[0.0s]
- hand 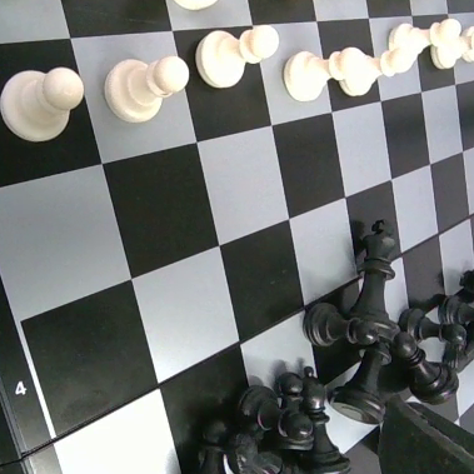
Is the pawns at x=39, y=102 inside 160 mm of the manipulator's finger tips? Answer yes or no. Yes.
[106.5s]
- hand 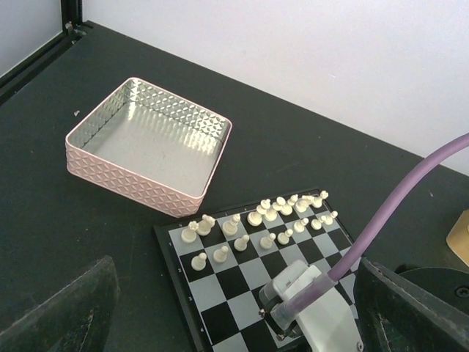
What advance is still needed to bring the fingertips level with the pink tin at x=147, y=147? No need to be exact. Approximately 322 mm.
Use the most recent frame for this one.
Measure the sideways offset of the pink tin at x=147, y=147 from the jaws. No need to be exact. 133 mm left.
